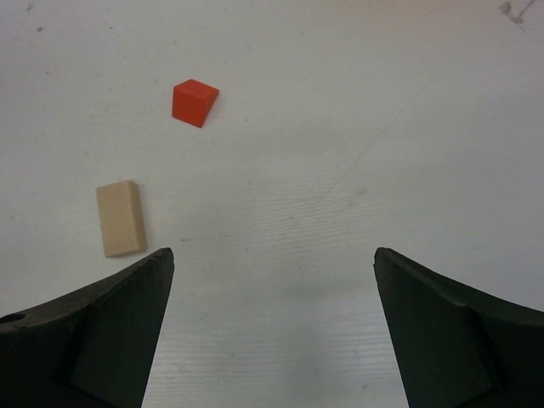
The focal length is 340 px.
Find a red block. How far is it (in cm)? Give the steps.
Position in the image: (194, 102)
Edge pixels: (183, 121), (199, 81)
Span in the image = sqrt((199 - 183)^2 + (121 - 81)^2) = 43 px
Actual span: about 3.7 cm
Depth = focal length * actual span / span in the image = 340 * 3.7 / 43 = 29.3 cm
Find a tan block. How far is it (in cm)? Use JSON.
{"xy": [119, 218], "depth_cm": 26.2}
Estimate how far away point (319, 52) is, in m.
0.280
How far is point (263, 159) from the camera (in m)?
0.274
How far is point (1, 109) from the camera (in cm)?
29.9
